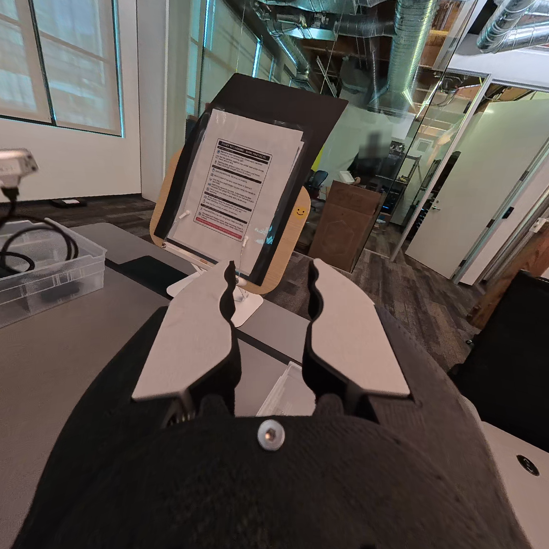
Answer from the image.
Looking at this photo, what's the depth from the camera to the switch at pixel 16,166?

~0.417 m

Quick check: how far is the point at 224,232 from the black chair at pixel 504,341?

~0.775 m

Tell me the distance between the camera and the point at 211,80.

~3.843 m

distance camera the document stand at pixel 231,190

~0.476 m

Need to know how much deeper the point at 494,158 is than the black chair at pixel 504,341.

~2.543 m

